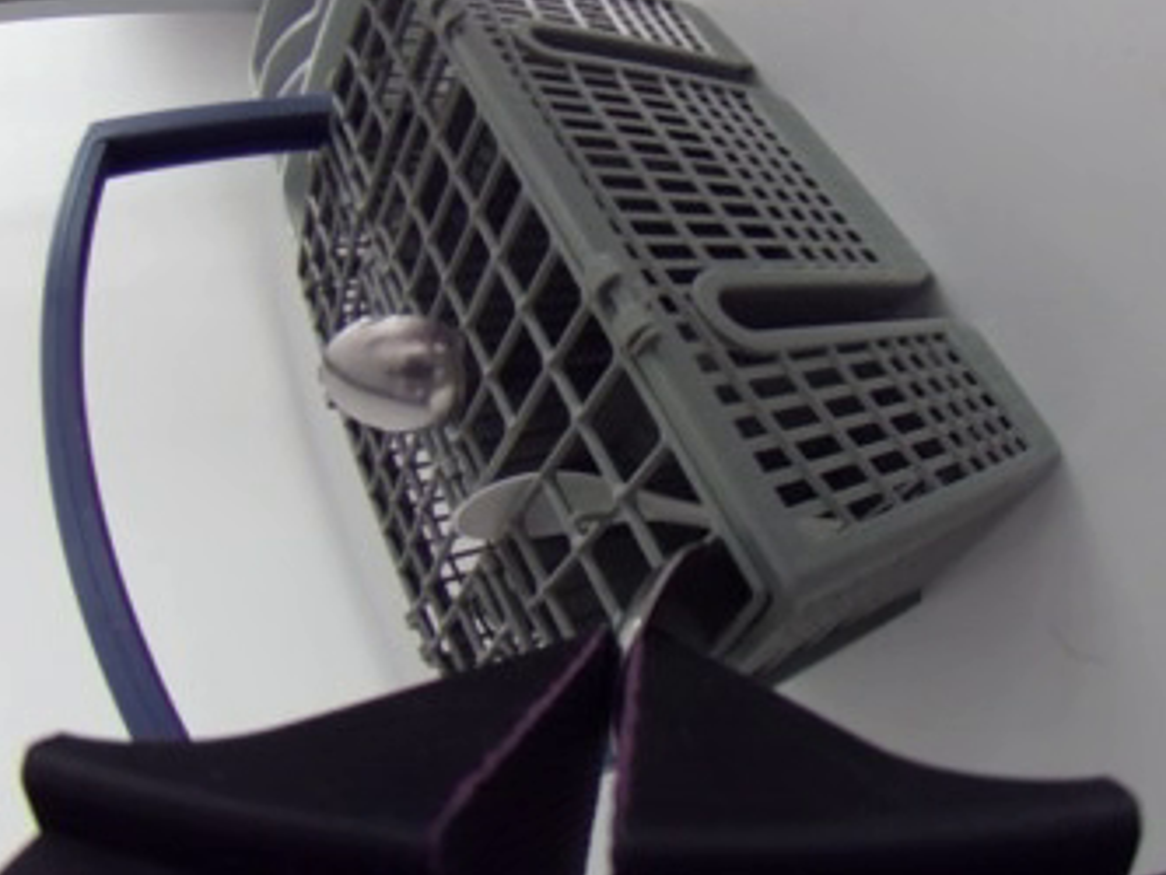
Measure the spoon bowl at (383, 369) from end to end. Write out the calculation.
Real span ≈ 2.6 cm
Edges: (392, 316), (392, 432)
Span in pixels = 432 − 316 = 116 px
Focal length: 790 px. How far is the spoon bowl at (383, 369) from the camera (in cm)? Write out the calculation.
Depth = focal length × real span / span in pixels = 790 × 2.6 / 116 = 17.7 cm
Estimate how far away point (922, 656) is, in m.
0.238
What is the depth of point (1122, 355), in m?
0.176
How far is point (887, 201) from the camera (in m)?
0.222
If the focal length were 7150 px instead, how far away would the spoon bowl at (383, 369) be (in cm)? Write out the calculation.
Depth = focal length × real span / span in pixels = 7150 × 2.6 / 116 = 160.3 cm
